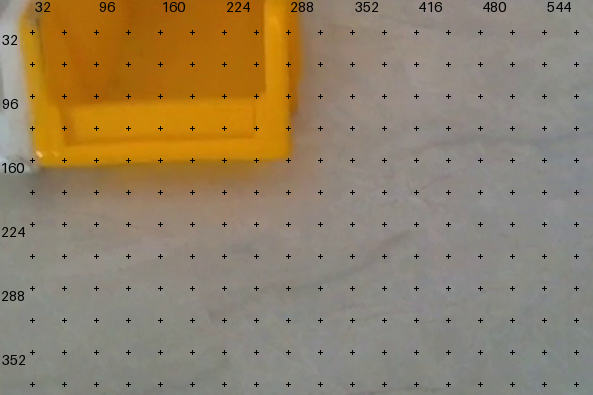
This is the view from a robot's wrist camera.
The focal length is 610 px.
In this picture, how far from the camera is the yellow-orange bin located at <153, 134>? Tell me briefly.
Roughly 28.0 cm.
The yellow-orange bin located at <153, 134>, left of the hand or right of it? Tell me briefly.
I'd say left.
